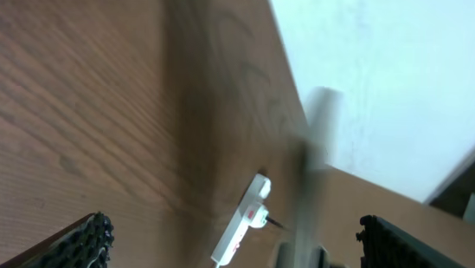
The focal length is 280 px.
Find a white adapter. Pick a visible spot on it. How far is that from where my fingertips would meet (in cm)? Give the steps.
Where the fingertips would meet: at (240, 231), depth ≈ 9.5 cm
White adapter: at (252, 212), depth ≈ 59.1 cm
Forward = object depth − fingertip depth = 59.1 − 9.5 = 49.6 cm
Right of the fingertips ≈ 1.9 cm
Down from the fingertips ≈ 13.7 cm
Distance = √(forward² + right² + down²) = √(49.6² + 1.9² + 13.7²) = 51.5 cm
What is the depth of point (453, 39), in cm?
34.5
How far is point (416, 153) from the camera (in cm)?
63.9
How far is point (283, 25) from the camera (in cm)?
48.7
